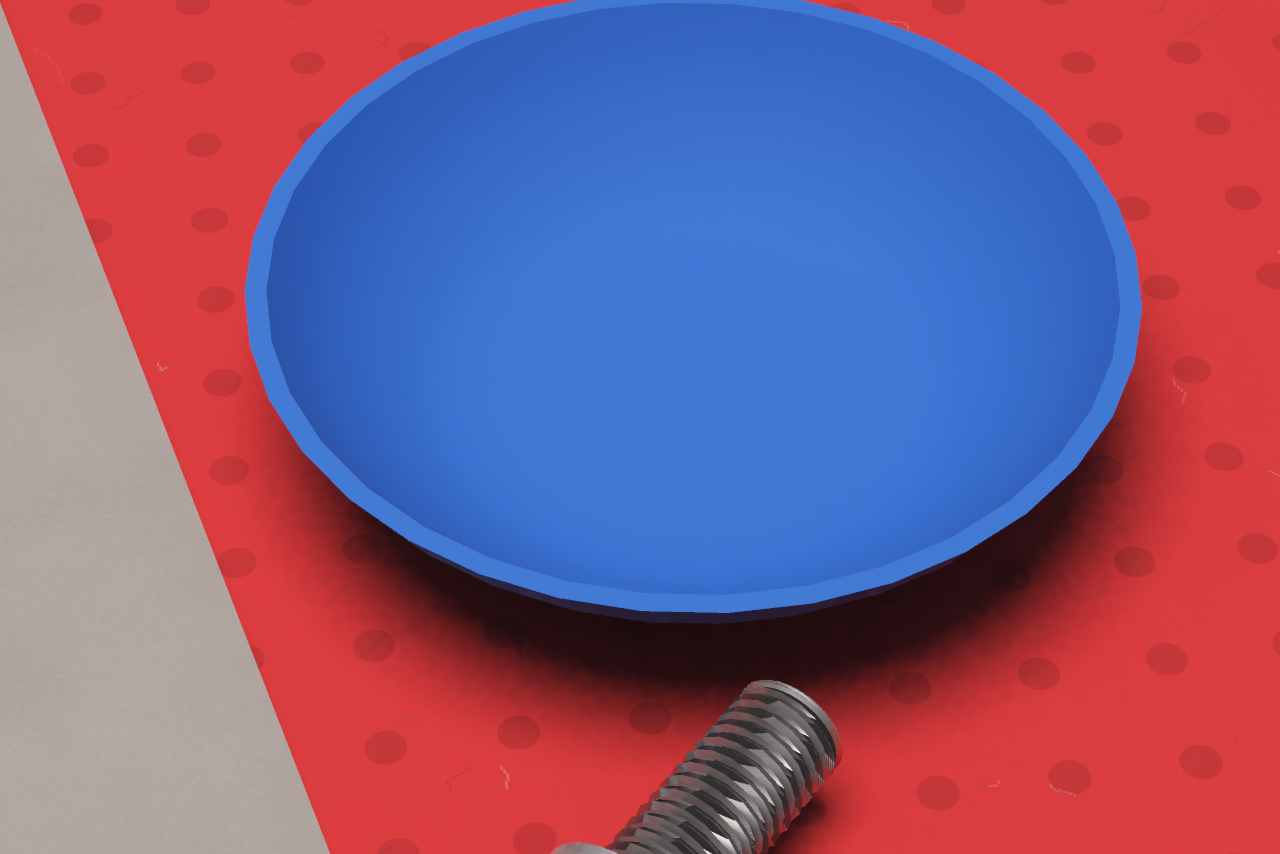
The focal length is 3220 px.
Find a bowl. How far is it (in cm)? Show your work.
Location: (693, 305)
Edge pixels: (247, 312), (1141, 312)
Span in pixels = 1141 - 247 = 894 px
Real span ≈ 12.3 cm
Depth = focal length × real span / span in pixels = 3220 × 12.3 / 894 = 44.3 cm
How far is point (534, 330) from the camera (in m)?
0.475
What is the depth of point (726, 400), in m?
0.465
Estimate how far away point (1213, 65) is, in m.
0.523
